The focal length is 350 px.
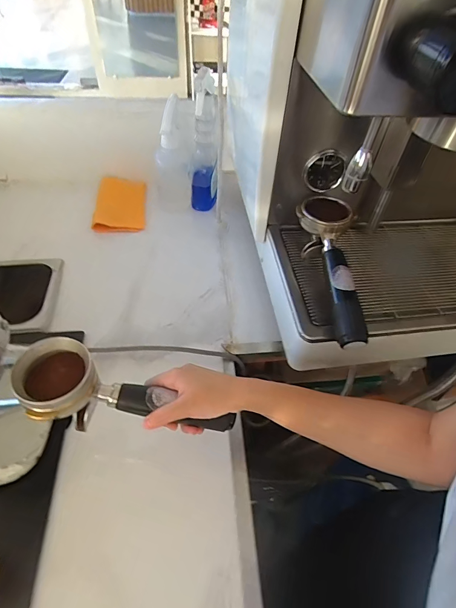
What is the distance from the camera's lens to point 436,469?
1.055 ft

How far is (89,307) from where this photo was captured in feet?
1.84

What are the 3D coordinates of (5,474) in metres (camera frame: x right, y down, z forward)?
(-0.234, 0.179, 0.389)

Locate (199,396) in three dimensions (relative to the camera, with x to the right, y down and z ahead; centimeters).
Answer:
(-2.9, 9.4, 36.5)

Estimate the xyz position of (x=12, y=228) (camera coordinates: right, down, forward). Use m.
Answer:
(-0.473, -0.168, 0.792)

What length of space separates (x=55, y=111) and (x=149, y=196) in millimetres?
226

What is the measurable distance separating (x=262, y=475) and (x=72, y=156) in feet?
2.54

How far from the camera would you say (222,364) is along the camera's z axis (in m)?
0.52

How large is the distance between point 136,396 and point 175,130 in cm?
47.4

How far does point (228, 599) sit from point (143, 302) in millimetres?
393

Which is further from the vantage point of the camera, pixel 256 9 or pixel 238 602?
pixel 256 9

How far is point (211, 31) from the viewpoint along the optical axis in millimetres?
2088

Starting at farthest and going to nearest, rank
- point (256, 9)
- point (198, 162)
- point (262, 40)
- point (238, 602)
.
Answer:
point (198, 162), point (262, 40), point (256, 9), point (238, 602)

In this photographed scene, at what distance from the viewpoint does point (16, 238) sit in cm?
80.6

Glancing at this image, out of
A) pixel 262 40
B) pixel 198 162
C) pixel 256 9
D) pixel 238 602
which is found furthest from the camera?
pixel 198 162

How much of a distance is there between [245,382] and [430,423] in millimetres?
182

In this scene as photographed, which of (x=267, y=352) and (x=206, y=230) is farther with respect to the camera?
(x=206, y=230)

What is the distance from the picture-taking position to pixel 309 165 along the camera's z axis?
0.47 m

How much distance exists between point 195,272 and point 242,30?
1.222ft

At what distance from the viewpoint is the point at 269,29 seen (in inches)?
18.83

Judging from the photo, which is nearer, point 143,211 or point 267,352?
point 267,352

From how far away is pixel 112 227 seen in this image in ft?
2.19

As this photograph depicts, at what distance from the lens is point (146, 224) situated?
26.87 inches
